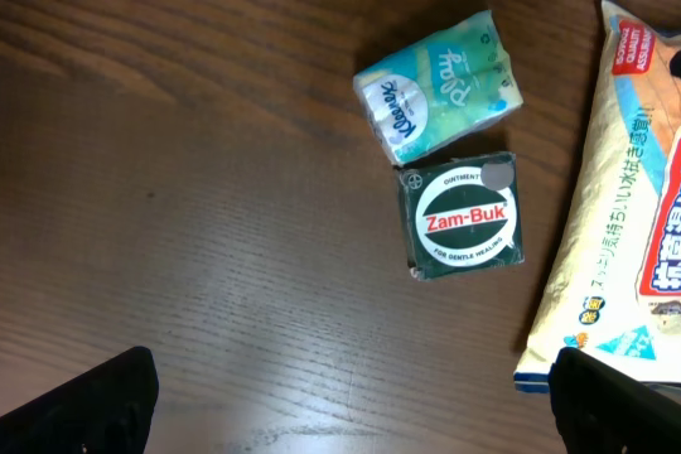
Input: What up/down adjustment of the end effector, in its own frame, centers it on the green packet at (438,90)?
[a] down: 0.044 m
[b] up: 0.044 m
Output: b
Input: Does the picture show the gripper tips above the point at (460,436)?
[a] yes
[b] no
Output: a
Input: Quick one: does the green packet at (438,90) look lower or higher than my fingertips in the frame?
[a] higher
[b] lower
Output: a
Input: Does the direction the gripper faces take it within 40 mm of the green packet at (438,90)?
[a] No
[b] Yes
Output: a
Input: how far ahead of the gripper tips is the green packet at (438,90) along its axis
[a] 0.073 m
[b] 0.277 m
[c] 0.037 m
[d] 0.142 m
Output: d
